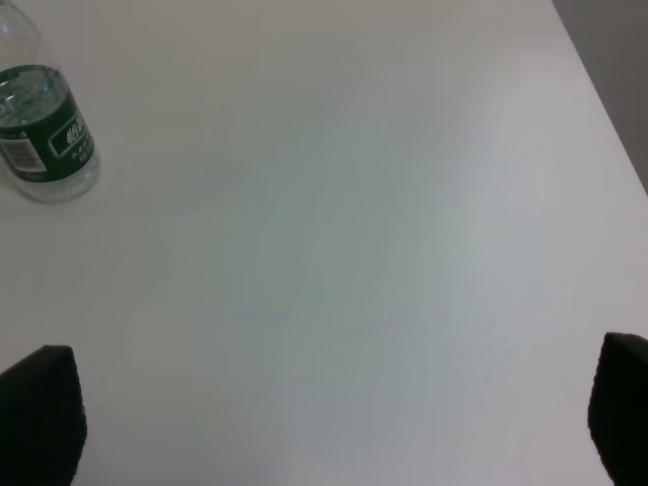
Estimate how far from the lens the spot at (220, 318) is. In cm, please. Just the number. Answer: 38.0
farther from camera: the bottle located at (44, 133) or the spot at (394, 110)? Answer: spot at (394, 110)
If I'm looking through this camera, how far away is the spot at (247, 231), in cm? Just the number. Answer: 42.2
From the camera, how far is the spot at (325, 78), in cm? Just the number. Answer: 52.1
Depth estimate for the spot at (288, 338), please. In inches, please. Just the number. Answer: 14.7
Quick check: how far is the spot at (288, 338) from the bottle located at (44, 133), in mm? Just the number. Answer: 197
